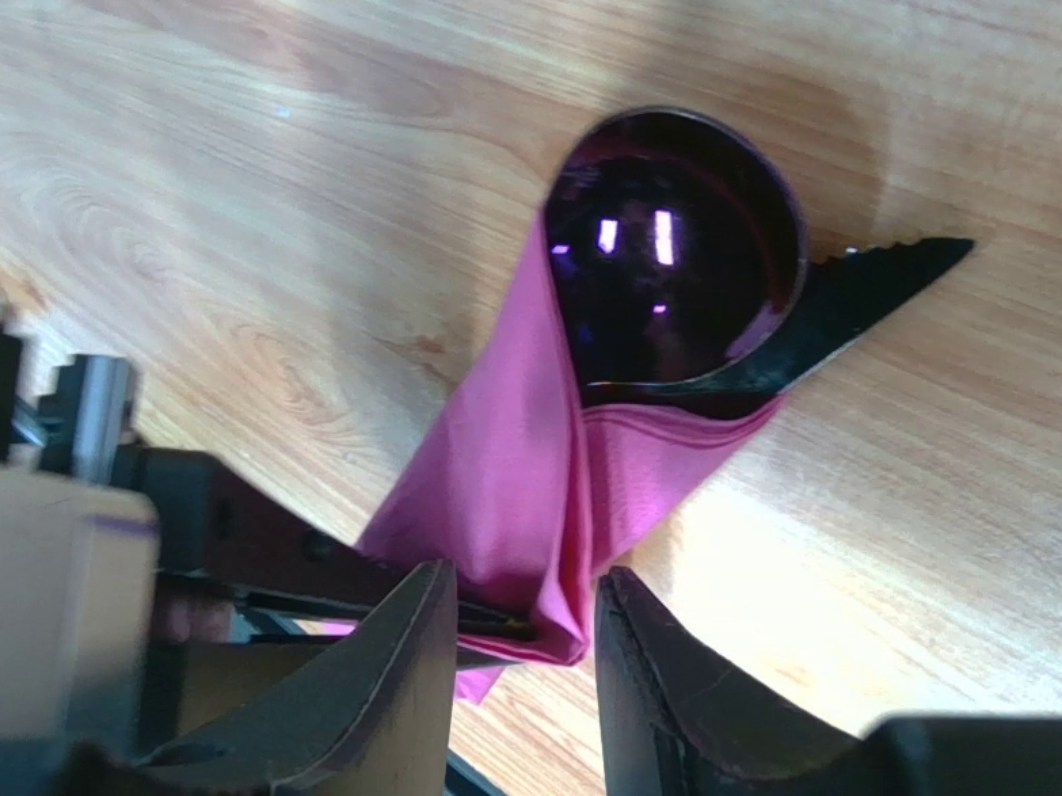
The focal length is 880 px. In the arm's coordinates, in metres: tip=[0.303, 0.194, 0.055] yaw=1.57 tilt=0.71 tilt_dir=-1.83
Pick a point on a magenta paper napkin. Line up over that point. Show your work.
Magenta paper napkin: pixel (514, 482)
Where the gripper would land: (632, 479)
Gap right in the picture ~ -0.026 m
Gap up in the picture ~ -0.011 m
Picture right, in the arm's axes = (cos(yaw), sin(yaw)) = (cos(1.57), sin(1.57)) = (0.001, 1.000)
Picture up, in the arm's axes = (-sin(yaw), cos(yaw)) = (-1.000, 0.001)
Move = gap right * picture right + gap up * picture up = -0.026 * (0.001, 1.000) + (-0.011) * (-1.000, 0.001) = (0.011, -0.026) m
Goal = tip + move = (0.303, 0.194) + (0.011, -0.026) = (0.314, 0.168) m
Distance to move = sqrt(0.011**2 + (-0.026)**2) = 0.028 m
Lined up before the move (within 0.02 m)? 0.028 >= 0.02, so no
